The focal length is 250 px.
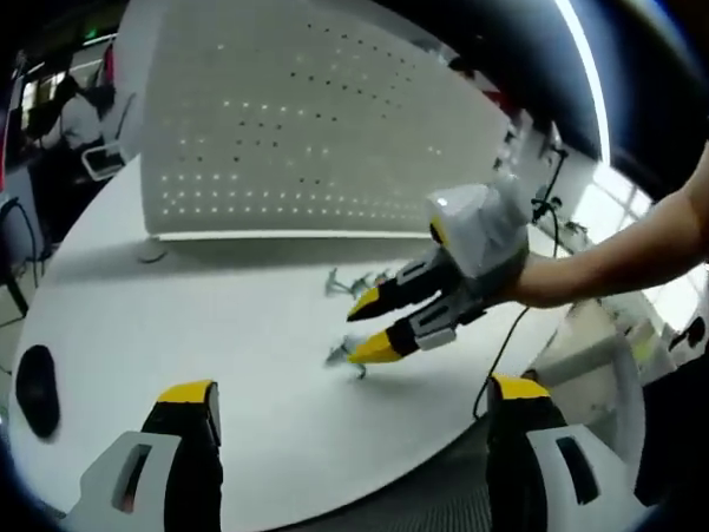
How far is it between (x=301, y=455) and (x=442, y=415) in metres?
0.153

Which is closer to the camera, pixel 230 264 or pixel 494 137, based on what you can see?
pixel 230 264

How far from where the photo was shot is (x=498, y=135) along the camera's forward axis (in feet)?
1.588

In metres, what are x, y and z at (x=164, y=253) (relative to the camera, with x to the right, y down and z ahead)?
(-0.274, -0.019, 0.287)

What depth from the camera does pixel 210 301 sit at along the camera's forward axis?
257mm

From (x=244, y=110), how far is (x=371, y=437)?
39.4 centimetres

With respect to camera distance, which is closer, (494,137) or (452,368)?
(452,368)

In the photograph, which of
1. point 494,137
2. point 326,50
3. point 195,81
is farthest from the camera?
point 494,137

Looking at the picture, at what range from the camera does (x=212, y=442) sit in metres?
0.062

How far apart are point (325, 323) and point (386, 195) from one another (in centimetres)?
27.9

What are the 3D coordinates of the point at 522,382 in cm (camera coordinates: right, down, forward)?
(7.6, 5.2, 8.5)

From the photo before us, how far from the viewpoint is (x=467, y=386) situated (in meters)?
0.264

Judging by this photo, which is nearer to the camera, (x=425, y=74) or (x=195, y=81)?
(x=195, y=81)

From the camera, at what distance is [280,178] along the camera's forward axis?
13.58 inches

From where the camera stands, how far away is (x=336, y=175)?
38.4 cm

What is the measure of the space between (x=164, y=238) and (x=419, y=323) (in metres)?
0.375

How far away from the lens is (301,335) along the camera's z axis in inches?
10.42

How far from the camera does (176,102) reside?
20.0 centimetres

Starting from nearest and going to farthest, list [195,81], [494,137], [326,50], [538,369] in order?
[195,81]
[326,50]
[538,369]
[494,137]

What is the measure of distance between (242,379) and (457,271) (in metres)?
0.221

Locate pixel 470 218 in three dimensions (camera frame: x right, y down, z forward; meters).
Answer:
(0.078, -0.032, 0.156)

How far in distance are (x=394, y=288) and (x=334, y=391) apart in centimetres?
11.8

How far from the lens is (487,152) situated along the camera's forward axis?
19.95 inches
